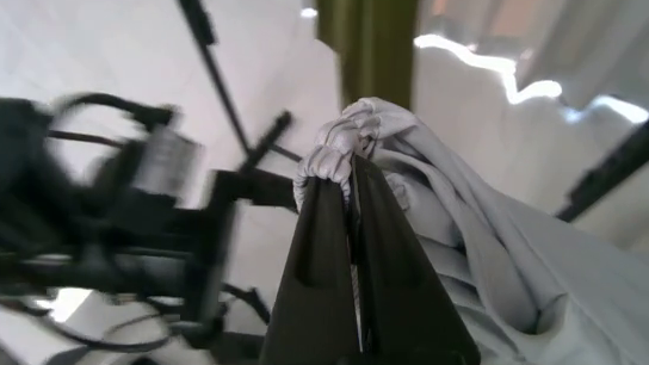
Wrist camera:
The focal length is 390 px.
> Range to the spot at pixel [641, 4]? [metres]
about 0.895 metres
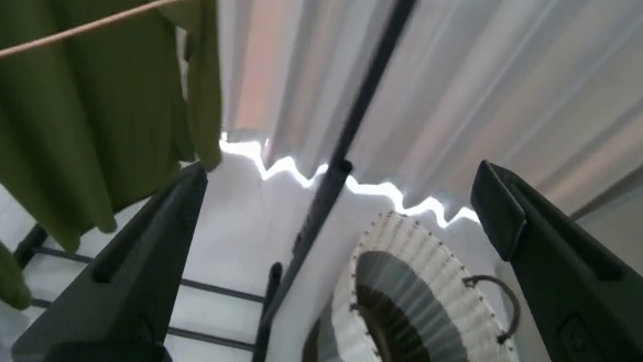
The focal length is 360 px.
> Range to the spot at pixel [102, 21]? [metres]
about 0.441 metres
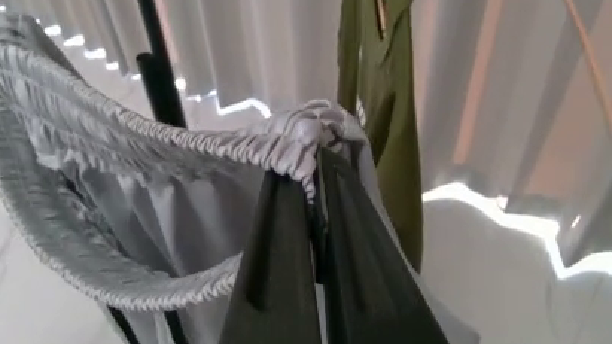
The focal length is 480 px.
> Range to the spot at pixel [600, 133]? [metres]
about 1.093 metres
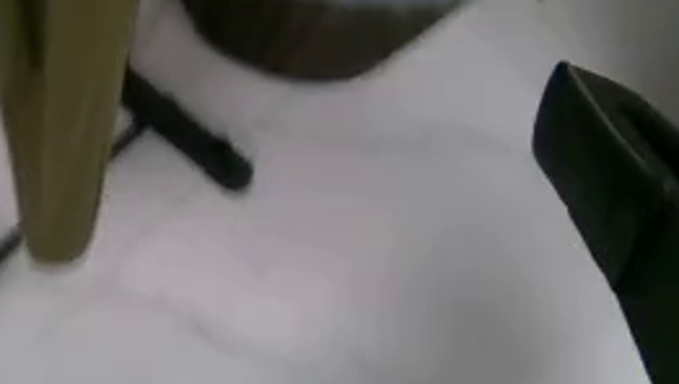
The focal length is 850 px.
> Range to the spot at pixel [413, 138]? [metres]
about 1.079 metres
